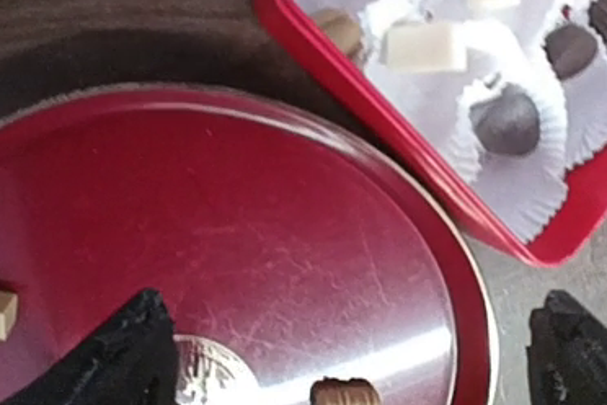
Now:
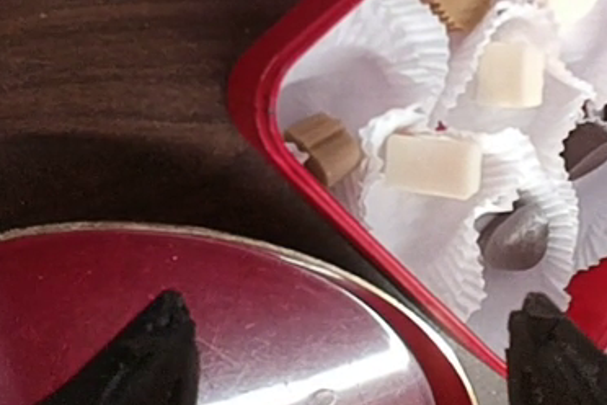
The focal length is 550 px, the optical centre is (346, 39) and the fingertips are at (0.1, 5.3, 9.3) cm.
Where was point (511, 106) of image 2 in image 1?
[492, 2]
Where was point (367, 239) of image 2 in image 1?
[373, 99]
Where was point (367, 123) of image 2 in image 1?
[365, 8]
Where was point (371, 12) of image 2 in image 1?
out of view
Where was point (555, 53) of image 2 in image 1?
out of view
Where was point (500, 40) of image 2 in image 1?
out of view
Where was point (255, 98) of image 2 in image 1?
out of view
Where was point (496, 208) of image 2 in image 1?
[486, 95]
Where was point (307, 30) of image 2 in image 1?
out of view
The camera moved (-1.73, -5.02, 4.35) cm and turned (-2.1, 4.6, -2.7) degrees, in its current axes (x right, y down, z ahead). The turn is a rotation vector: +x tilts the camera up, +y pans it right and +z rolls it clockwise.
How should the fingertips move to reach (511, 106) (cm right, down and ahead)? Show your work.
Match in image 1: (492, 2)
Lens distortion: small
Corrected for the turn = (492, 2) rotated by (2.1, -4.6, 2.7) degrees = (448, -12)
Disparity in y = -12 - 106 = -118 px
Pixels from centre = -12 - 39 = -51 px
Depth = (focal length * move down - pixels from centre * move ahead) / disparity = (550 * (-5.02) - (-51) * 4.35) / (-118) = (-2761 - (-221.85)) / (-118) = -2539.15 / (-118) = 21.5 cm
Right of the camera ≈ 6.7 cm
Down from the camera ≈ 2.7 cm
Offset = (right, down, depth) - fingertips = (6.7, 2.7, 21.5) - (0.1, 5.3, 9.3) = (6.6, -2.6, 12.2) cm
Between the fingers? no
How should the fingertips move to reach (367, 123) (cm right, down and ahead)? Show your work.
Match in image 1: (365, 8)
Lens distortion: small
Corrected for the turn = (365, 8) rotated by (2.1, -4.6, 2.7) degrees = (323, -12)
Disparity in y = -12 - 123 = -135 px
Pixels from centre = -12 - 39 = -51 px
Depth = (focal length * move down - pixels from centre * move ahead) / disparity = (550 * (-5.02) - (-51) * 4.35) / (-135) = (-2761 - (-221.85)) / (-135) = -2539.15 / (-135) = 18.8 cm
Right of the camera = (x - centre x) * depth / focal length = (367 - 346) * 18.8 / 550 = 0.7 cm
Down from the camera = (y - centre y) * depth / focal length = (123 - 39) * 18.8 / 550 = 2.9 cm
Offset = (right, down, depth) - fingertips = (0.7, 2.9, 18.8) - (0.1, 5.3, 9.3) = (0.6, -2.4, 9.5) cm
Between the fingers? no
